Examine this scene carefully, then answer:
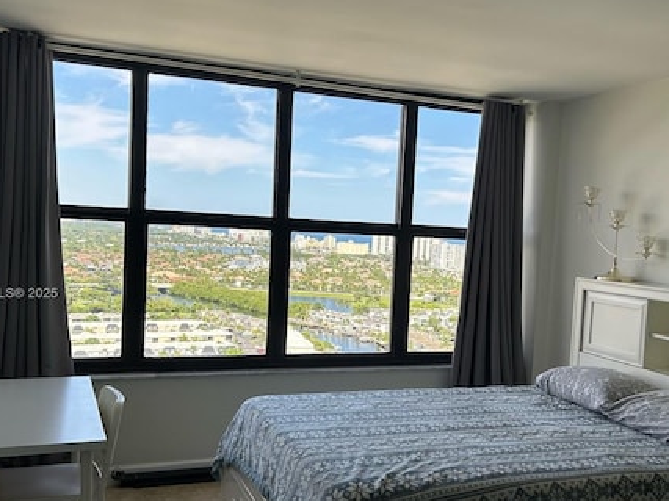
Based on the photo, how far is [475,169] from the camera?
4637 millimetres

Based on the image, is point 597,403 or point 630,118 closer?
point 597,403

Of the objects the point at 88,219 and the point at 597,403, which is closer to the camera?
the point at 597,403

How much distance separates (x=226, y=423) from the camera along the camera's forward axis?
4.30 metres

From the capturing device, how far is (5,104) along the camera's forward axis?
3.71m

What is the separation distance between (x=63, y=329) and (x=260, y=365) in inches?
45.9

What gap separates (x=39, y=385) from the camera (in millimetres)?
3291

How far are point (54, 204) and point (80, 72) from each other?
2.53 ft

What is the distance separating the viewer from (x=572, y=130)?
468cm

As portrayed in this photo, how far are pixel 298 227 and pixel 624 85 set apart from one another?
207 cm

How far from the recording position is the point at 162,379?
13.7ft

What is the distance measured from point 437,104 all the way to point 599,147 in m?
1.03

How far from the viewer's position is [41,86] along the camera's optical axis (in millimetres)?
3764

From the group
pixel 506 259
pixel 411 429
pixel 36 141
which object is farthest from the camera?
pixel 506 259

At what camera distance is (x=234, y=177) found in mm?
4361

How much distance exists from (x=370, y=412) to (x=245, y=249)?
1566 millimetres

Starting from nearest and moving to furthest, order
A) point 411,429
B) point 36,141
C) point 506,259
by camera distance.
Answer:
point 411,429, point 36,141, point 506,259

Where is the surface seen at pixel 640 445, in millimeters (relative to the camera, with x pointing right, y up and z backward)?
(1237, -789, -2869)

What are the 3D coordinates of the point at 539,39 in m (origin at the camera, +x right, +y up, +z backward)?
(0.94, 0.96, -3.38)

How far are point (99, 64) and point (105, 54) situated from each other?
0.12 m

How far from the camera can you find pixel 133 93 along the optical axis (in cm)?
414

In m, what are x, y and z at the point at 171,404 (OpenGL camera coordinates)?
(-0.94, -0.89, -4.19)
